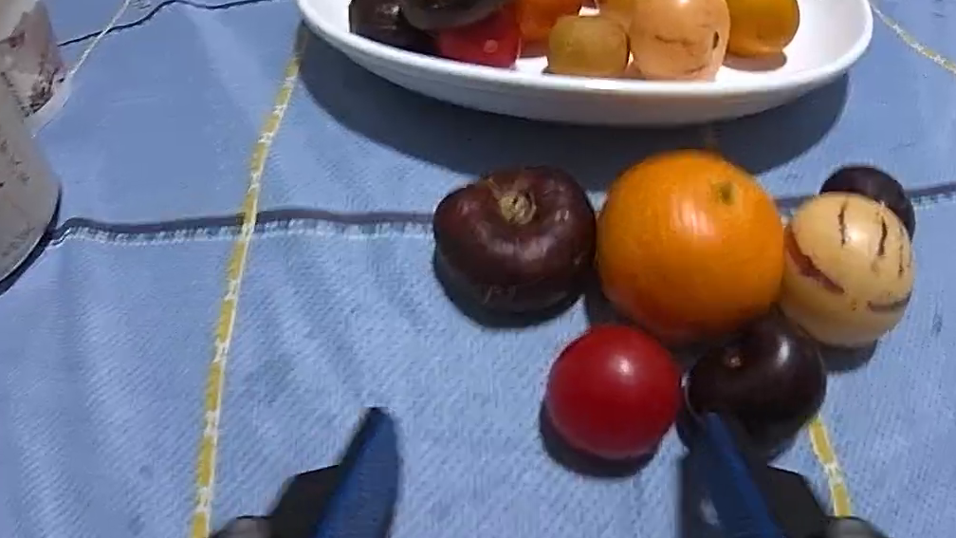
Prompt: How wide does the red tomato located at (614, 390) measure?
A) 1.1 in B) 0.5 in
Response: A) 1.1 in

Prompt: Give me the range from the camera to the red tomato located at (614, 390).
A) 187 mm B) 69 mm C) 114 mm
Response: C) 114 mm

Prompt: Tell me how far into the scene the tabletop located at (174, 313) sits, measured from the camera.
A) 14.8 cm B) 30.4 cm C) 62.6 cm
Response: A) 14.8 cm

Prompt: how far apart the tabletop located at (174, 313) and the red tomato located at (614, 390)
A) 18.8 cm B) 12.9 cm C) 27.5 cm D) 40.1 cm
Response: B) 12.9 cm

